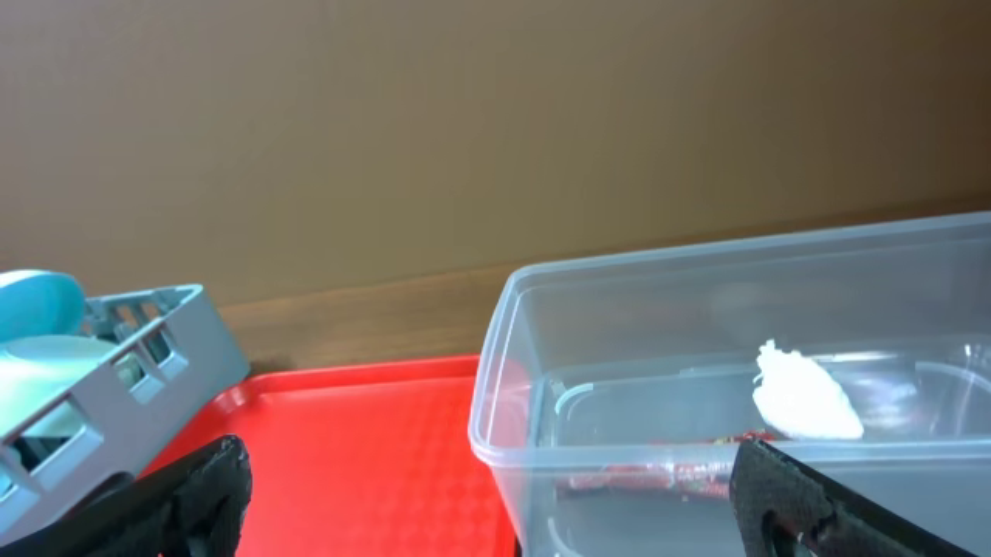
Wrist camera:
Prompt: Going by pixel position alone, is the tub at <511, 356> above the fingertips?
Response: Yes.

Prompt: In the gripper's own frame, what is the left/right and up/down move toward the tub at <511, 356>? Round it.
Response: Go 1cm to the right and 10cm down.

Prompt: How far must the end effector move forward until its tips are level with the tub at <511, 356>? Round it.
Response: The tub at <511, 356>: 18cm.

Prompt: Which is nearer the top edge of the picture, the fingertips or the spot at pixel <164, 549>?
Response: The fingertips are closer to the top edge than the spot at pixel <164, 549>.

